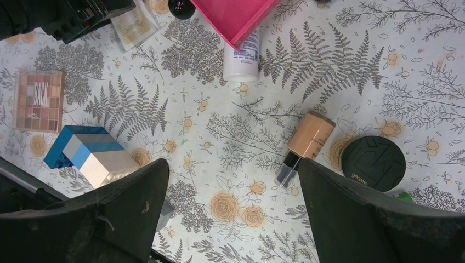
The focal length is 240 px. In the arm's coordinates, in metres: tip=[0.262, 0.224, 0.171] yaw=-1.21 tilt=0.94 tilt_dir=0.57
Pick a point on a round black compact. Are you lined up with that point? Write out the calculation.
Round black compact: pixel (373, 162)
Where the gripper would land if it went straight down: (270, 153)
Error right in the picture ≈ 0.113 m
Error up in the picture ≈ -0.009 m
Picture right, in the arm's axes = (cos(yaw), sin(yaw)) = (cos(-1.21), sin(-1.21)) = (0.353, -0.936)
Picture up, in the arm's axes = (-sin(yaw), cos(yaw)) = (0.936, 0.353)
Move = error right · picture right + error up · picture up = 0.113 · (0.353, -0.936) + (-0.009) · (0.936, 0.353) = (0.031, -0.109) m
Target = tip + move = (0.262, 0.224) + (0.031, -0.109) = (0.293, 0.115) m
Distance to move = √(0.031² + (-0.109)²) = 0.113 m
Lined up (within 0.02 m)? 0.113 ≥ 0.02, so no
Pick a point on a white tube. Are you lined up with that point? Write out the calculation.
White tube: pixel (242, 57)
Where the gripper would land if it went straight down: (270, 153)
Error right in the picture ≈ -0.026 m
Error up in the picture ≈ 0.113 m
Picture right, in the arm's axes = (cos(yaw), sin(yaw)) = (cos(-1.21), sin(-1.21)) = (0.353, -0.936)
Picture up, in the arm's axes = (-sin(yaw), cos(yaw)) = (0.936, 0.353)
Move = error right · picture right + error up · picture up = -0.026 · (0.353, -0.936) + 0.113 · (0.936, 0.353) = (0.097, 0.064) m
Target = tip + move = (0.262, 0.224) + (0.097, 0.064) = (0.359, 0.288) m
Distance to move = √(0.097² + 0.064²) = 0.116 m
Lined up (within 0.02 m)? 0.116 ≥ 0.02, so no
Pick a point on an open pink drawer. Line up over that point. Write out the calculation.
Open pink drawer: pixel (236, 16)
Where the gripper would land if it went straight down: (270, 153)
Error right in the picture ≈ -0.022 m
Error up in the picture ≈ 0.143 m
Picture right, in the arm's axes = (cos(yaw), sin(yaw)) = (cos(-1.21), sin(-1.21)) = (0.353, -0.936)
Picture up, in the arm's axes = (-sin(yaw), cos(yaw)) = (0.936, 0.353)
Move = error right · picture right + error up · picture up = -0.022 · (0.353, -0.936) + 0.143 · (0.936, 0.353) = (0.126, 0.071) m
Target = tip + move = (0.262, 0.224) + (0.126, 0.071) = (0.388, 0.295) m
Distance to move = √(0.126² + 0.071²) = 0.145 m
Lined up to begin with (within 0.02 m)? 0.145 ≥ 0.02, so no
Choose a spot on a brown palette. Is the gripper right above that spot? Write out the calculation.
Brown palette: pixel (38, 101)
Where the gripper would land if it went straight down: (270, 153)
Error right in the picture ≈ -0.402 m
Error up in the picture ≈ 0.090 m
Picture right, in the arm's axes = (cos(yaw), sin(yaw)) = (cos(-1.21), sin(-1.21)) = (0.353, -0.936)
Picture up, in the arm's axes = (-sin(yaw), cos(yaw)) = (0.936, 0.353)
Move = error right · picture right + error up · picture up = -0.402 · (0.353, -0.936) + 0.090 · (0.936, 0.353) = (-0.058, 0.408) m
Target = tip + move = (0.262, 0.224) + (-0.058, 0.408) = (0.204, 0.632) m
Distance to move = √((-0.058)² + 0.408²) = 0.412 m
Lined up (within 0.02 m)? 0.412 ≥ 0.02, so no
